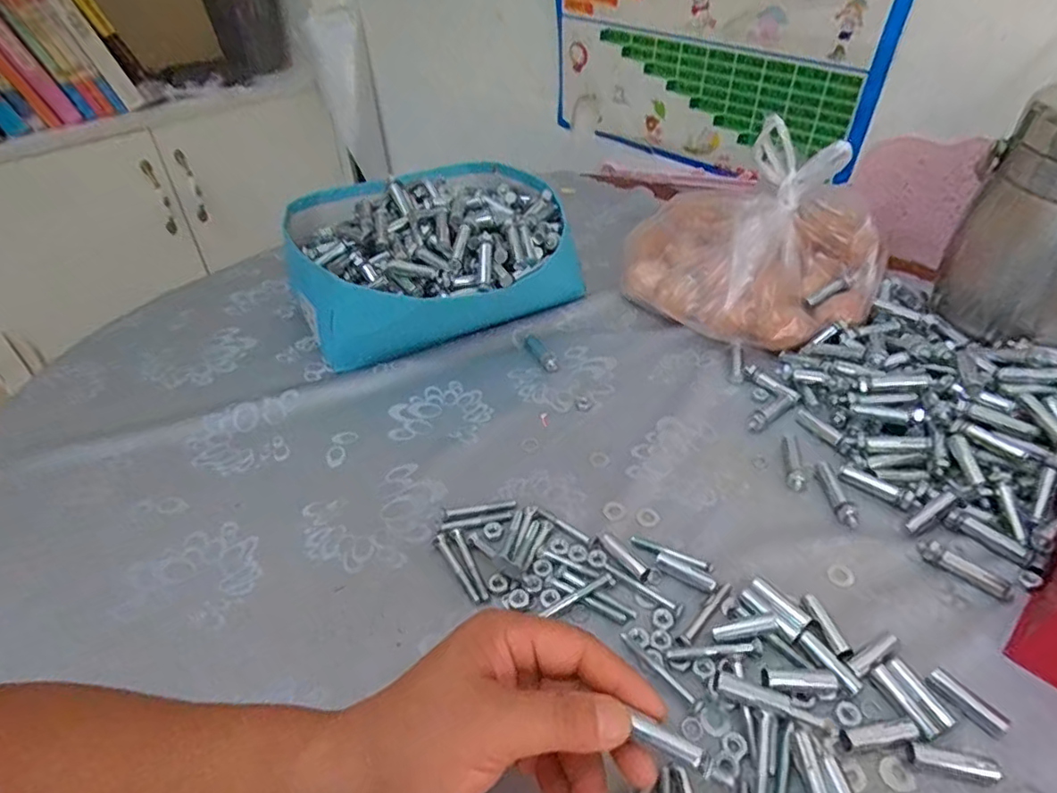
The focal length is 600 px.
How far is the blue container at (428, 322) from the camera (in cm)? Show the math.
Edge pixels: (293, 296), (563, 208)
Real size ~ 29.6 cm
Apparent size = sqrt((563 - 293)**2 + (296 - 208)**2) = 284 px
Depth = focal length * real size / apparent size = 600 * 29.6 / 284 = 62.5 cm
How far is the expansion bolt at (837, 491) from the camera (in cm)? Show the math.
Edge pixels: (816, 463), (854, 528)
Real size ~ 5.5 cm
Apparent size = sqrt((854 - 816)**2 + (528 - 463)**2) = 75 px
Depth = focal length * real size / apparent size = 600 * 5.5 / 75 = 44.0 cm
